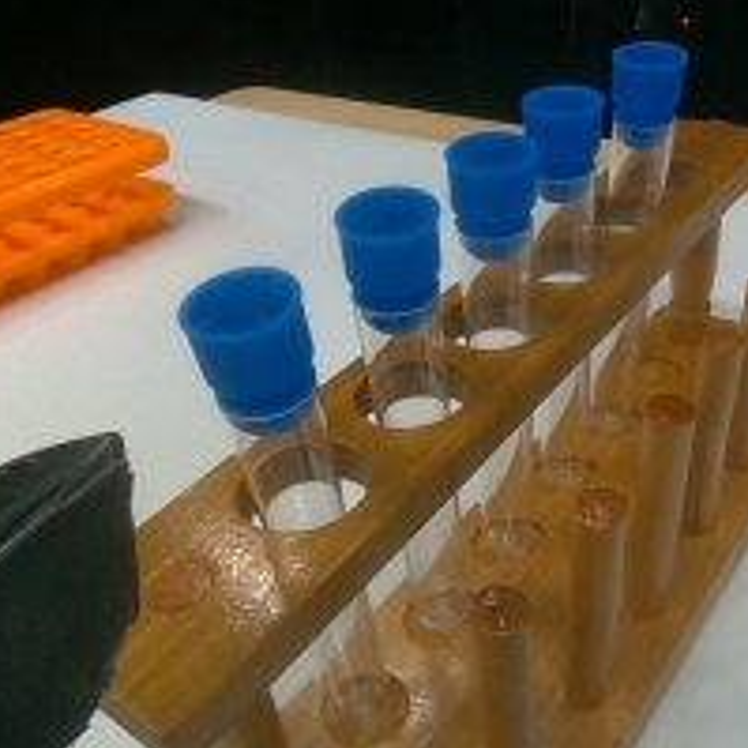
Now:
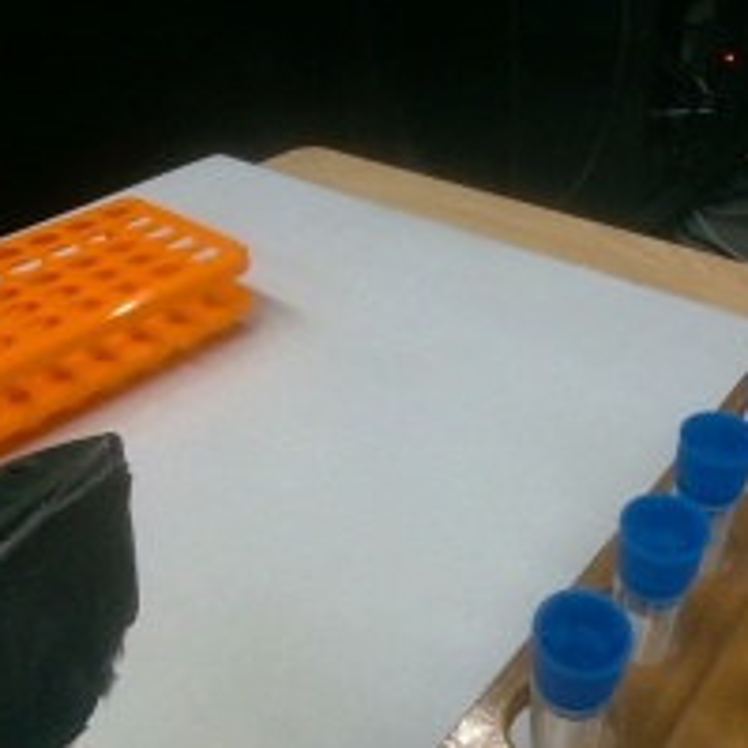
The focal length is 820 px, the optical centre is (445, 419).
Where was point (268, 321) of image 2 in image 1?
[194, 218]
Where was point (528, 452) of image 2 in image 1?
hidden
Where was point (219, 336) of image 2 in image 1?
[143, 232]
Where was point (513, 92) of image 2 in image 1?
[467, 58]
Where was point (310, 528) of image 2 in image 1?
hidden
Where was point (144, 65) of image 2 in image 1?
[91, 42]
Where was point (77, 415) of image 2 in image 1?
out of view
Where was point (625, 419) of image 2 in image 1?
hidden
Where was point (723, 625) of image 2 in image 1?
[593, 320]
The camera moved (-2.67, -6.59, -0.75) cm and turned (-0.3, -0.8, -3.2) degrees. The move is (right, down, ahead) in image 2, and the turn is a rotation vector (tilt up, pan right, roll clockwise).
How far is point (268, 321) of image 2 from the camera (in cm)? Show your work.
In image 1: (194, 218)
Lens distortion: small
Without the rotation = (194, 218) rotated by (0.3, 0.8, 3.2) degrees = (218, 201)
Shift in y = 201 - 321 = -120 px
Pixels from centre = 201 - 419 = -218 px
Depth = (focal length × move down - pixels from centre × move ahead) / shift = (820 × (-6.59) - (-218) × (-0.75)) / (-120) = (-5403.8 - 163.5) / (-120) = -5567.3 / (-120) = 46.4 cm
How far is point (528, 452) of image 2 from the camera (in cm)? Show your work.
In image 1: hidden, so can't triangulate
Depth by eye ≈ 36.1 cm
